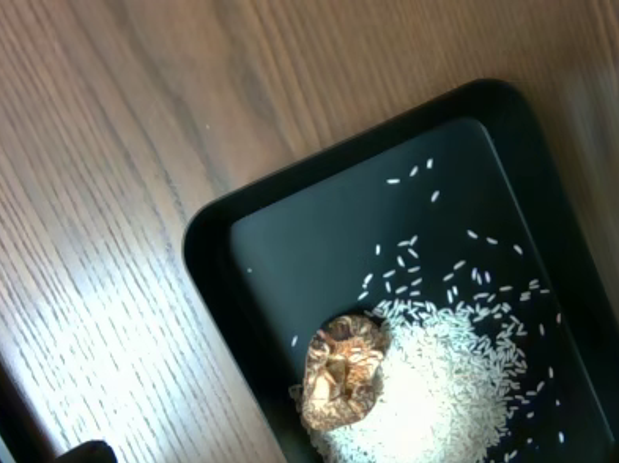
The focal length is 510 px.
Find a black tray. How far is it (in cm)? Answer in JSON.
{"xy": [282, 238], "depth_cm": 28.4}
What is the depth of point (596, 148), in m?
0.302
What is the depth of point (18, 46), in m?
0.262
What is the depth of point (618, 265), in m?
0.311
